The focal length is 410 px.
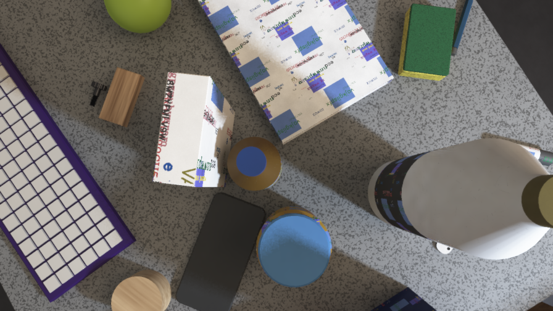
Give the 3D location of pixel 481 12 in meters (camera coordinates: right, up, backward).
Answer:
(0.273, 0.192, -0.543)

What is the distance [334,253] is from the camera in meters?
0.52

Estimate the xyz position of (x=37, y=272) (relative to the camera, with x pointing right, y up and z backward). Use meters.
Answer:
(-0.302, -0.148, -0.513)

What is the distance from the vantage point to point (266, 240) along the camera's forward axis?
0.42m

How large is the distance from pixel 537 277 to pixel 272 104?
1.316 ft

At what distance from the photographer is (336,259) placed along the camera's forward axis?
52.3 cm

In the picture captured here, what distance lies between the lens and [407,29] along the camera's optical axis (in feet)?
1.71

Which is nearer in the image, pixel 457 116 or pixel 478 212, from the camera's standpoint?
pixel 478 212

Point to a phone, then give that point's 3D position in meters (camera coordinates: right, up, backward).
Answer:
(220, 254), at (-0.071, -0.126, -0.518)

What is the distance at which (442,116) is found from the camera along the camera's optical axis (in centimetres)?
53.3

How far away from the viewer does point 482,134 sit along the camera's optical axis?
53.0 cm

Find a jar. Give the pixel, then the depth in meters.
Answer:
(294, 247), 0.418 meters

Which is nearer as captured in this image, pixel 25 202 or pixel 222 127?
pixel 222 127

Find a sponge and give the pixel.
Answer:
[427, 42]

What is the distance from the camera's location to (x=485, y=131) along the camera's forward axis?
1.741 ft

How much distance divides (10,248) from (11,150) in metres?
0.13

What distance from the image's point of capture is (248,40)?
1.716 feet

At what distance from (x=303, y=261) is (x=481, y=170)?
0.21m

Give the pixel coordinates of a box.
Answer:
(194, 132)

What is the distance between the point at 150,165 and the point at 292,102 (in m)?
0.20
